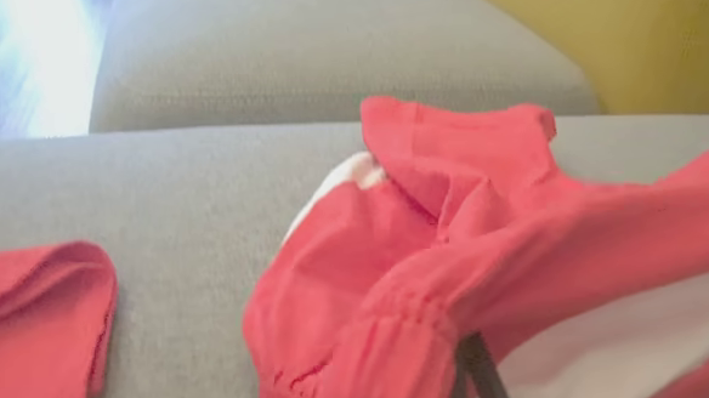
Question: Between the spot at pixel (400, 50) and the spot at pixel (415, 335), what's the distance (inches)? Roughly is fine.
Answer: Estimated: 24 in.

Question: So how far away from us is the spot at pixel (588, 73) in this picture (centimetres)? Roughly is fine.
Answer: That's 78 cm.

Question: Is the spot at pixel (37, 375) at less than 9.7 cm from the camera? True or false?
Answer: false

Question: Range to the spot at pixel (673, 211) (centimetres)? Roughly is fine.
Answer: Estimated at 12 cm.

